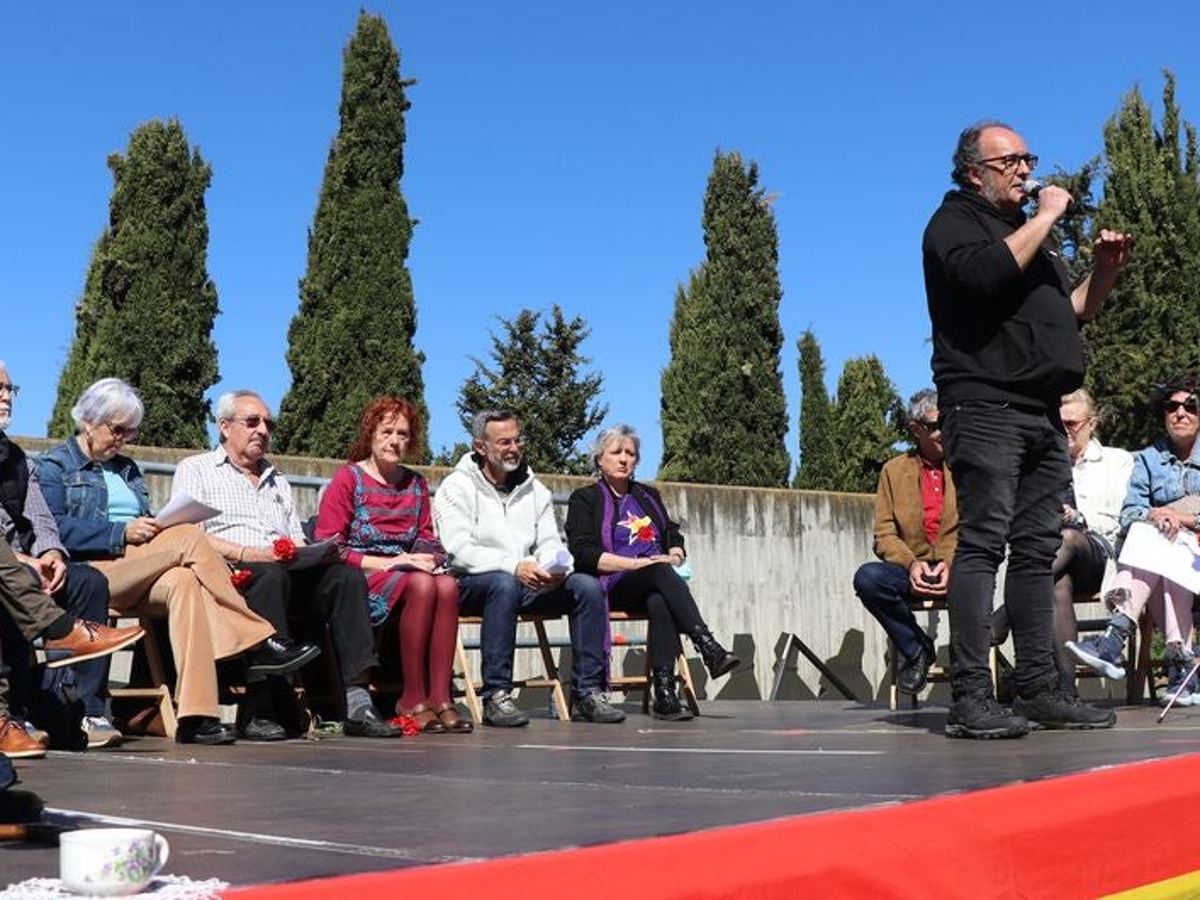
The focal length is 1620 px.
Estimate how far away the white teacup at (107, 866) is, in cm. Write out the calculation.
Endpoints: (59, 859), (168, 859)
Actual size ~ 13.4 cm
Size in pixels = 168 - 59 = 109 px
Depth = focal length * actual size / size in pixels = 1620 * 13.4 / 109 = 199.2 cm
